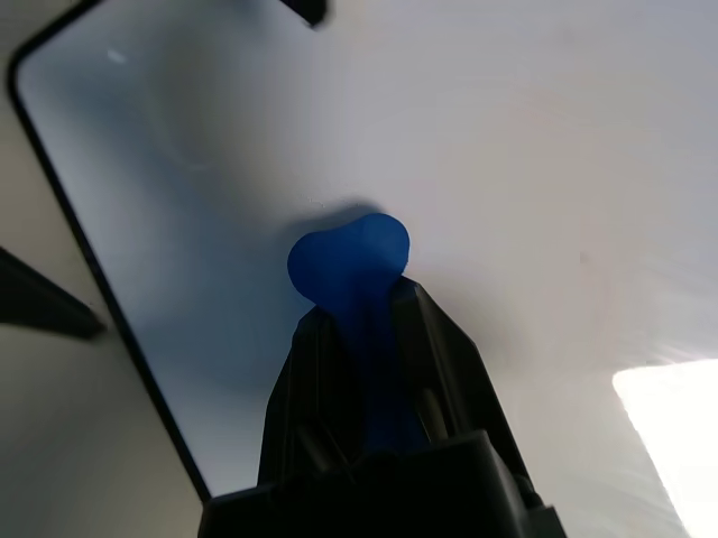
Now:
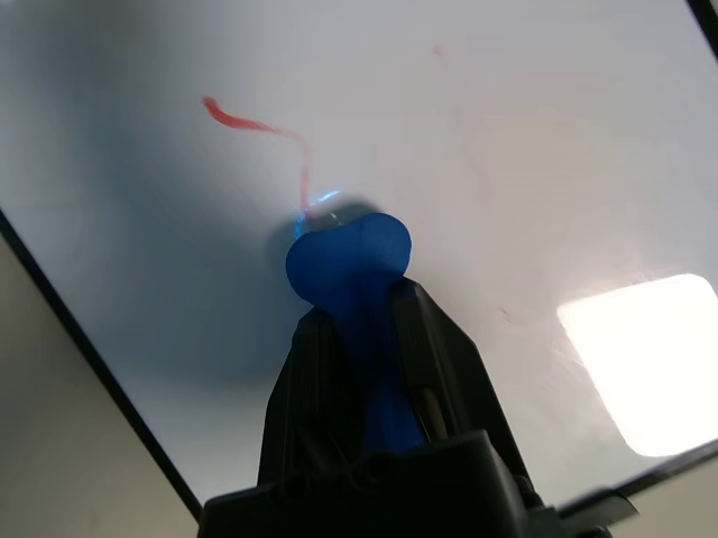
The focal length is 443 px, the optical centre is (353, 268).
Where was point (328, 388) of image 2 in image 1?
on the gripper
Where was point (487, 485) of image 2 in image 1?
on the gripper
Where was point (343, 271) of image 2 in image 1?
moved
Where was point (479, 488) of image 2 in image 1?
on the gripper
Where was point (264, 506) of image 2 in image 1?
on the gripper
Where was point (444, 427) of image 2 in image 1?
on the gripper
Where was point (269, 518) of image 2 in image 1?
on the gripper
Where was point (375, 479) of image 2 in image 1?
on the gripper
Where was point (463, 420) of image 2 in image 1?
on the gripper
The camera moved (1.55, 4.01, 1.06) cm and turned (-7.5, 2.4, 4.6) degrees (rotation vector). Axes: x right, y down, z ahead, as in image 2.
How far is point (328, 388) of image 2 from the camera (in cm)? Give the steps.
Match in image 1: it moves with the camera, so can't triangulate
Depth by eye ≈ 10.3 cm
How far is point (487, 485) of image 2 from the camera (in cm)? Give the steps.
Match in image 1: it moves with the camera, so can't triangulate
Depth by eye ≈ 6.0 cm
